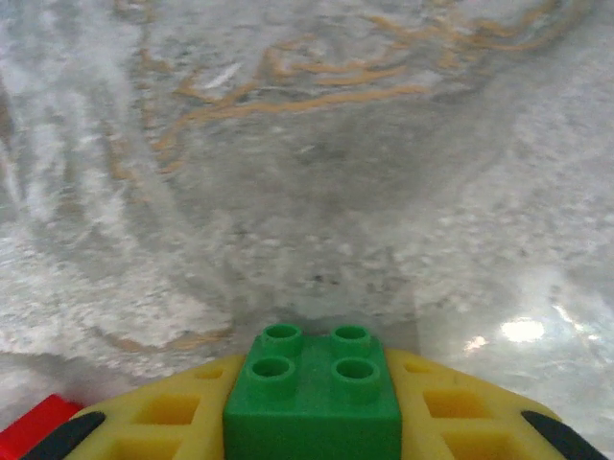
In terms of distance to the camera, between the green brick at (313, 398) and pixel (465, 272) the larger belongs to pixel (465, 272).
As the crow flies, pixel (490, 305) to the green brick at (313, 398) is 2.0 in.
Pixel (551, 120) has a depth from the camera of 3.2 in.
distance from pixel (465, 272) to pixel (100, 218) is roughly 3.7 in
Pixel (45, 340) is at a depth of 4.2 in.
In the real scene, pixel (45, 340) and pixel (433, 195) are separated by 4.5 in, point to point.
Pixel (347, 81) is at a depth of 3.4 in.
